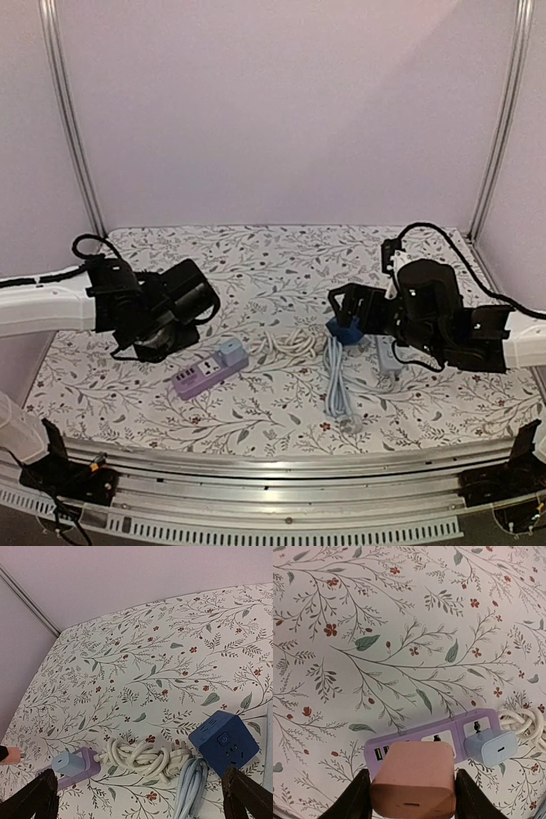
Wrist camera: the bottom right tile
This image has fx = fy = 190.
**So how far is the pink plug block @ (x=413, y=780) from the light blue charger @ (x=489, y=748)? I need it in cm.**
11.0 cm

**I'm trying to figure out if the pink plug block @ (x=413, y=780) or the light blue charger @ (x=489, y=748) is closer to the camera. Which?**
the pink plug block

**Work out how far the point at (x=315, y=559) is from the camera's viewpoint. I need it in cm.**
23.5 cm

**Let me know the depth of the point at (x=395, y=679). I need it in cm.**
23.1 cm

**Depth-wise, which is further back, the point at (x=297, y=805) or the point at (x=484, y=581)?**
the point at (x=484, y=581)

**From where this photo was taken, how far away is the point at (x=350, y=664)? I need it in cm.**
22.5 cm

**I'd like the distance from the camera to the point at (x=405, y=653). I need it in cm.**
23.7 cm

